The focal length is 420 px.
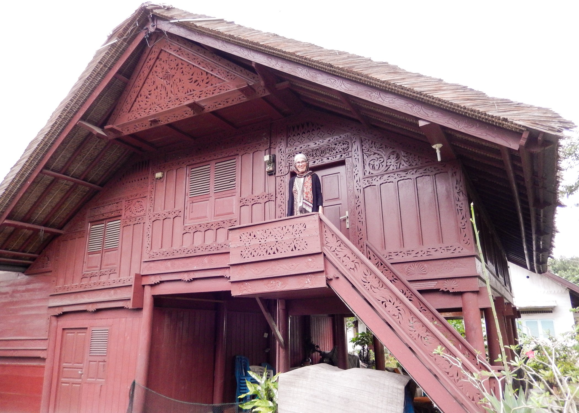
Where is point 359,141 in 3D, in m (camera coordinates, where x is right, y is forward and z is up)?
(1.13, 6.87, 1.06)

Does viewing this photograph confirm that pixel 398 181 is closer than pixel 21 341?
Yes

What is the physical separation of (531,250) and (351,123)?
706 centimetres

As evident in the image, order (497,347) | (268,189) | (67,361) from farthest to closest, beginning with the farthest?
(67,361), (268,189), (497,347)

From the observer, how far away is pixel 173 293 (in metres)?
7.89

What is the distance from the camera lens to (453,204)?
5.88 meters

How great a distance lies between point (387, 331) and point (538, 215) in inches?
168

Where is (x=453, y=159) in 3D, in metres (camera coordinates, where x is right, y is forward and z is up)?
(2.31, 5.97, 0.67)

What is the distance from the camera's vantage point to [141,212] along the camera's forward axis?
8836mm

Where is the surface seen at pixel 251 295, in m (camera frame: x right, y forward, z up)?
(-0.54, 5.95, -1.25)

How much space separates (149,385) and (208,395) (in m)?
1.69

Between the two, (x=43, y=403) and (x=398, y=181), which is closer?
(x=398, y=181)

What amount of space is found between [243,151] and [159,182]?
204cm

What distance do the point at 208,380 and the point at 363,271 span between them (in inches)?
225

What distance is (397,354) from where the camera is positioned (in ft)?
14.3

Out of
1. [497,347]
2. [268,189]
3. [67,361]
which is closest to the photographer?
[497,347]

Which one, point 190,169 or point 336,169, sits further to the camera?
point 190,169

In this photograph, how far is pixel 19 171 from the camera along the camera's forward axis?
8391 mm

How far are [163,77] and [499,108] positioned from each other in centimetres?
586

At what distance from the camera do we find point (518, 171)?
5449mm

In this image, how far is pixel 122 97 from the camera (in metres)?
8.42

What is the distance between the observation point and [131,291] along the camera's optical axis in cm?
823

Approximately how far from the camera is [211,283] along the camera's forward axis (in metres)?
7.39
